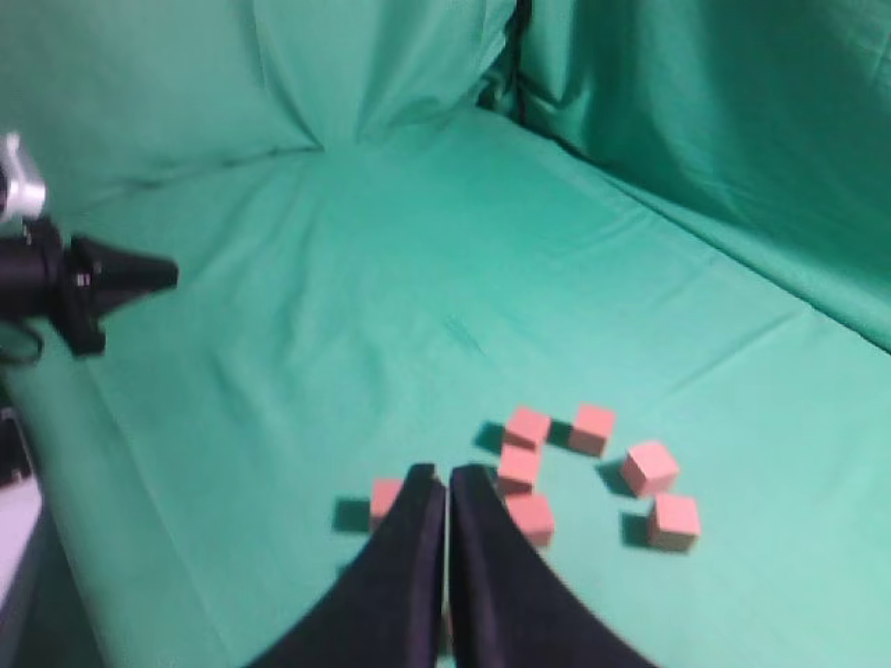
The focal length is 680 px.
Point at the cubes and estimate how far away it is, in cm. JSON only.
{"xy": [648, 466], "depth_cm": 53.8}
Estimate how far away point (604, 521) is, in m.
0.527
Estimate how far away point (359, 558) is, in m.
0.086
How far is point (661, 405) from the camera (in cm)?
62.1
